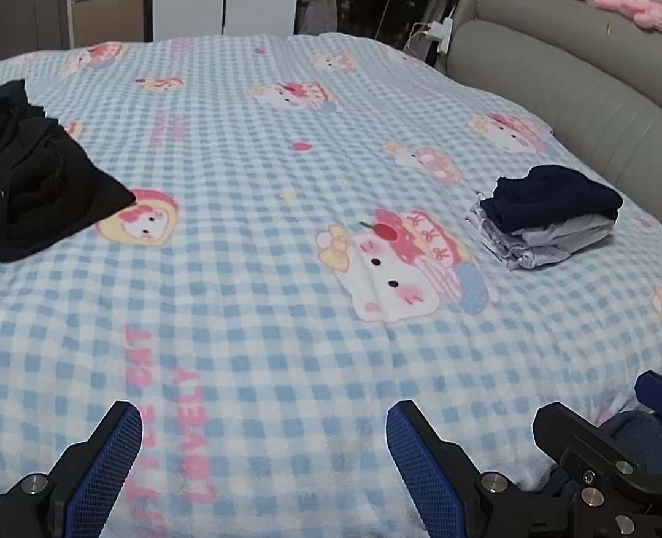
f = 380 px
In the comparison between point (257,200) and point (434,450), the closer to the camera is point (434,450).
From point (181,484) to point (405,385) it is 19.6 centimetres.
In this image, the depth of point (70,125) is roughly 59.3 centimetres.
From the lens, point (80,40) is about 147.2 centimetres away.
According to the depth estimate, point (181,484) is 21.2 centimetres from the camera.
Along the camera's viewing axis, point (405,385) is 30.8 centimetres out.
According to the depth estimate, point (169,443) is 23.0 centimetres from the camera.
